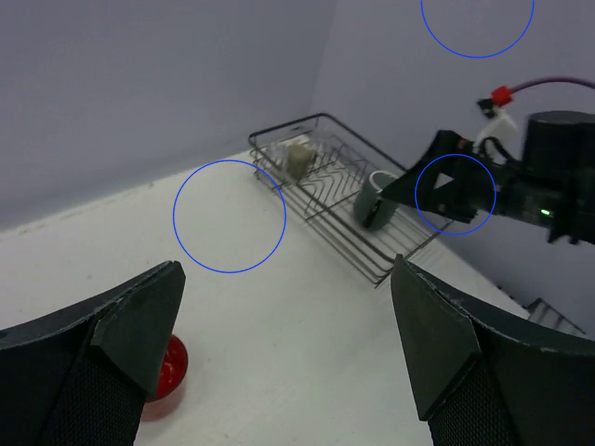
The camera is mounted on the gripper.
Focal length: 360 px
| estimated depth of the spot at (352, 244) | 751 millimeters. |
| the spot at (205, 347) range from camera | 541 millimeters. |
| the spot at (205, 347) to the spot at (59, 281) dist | 252 millimeters. |
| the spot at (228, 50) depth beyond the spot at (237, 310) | 118 millimeters. |
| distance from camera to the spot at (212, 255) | 658 millimeters. |
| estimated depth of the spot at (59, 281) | 559 millimeters. |
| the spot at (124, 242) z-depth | 634 millimeters. |
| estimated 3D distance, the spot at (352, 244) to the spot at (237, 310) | 278 millimeters. |
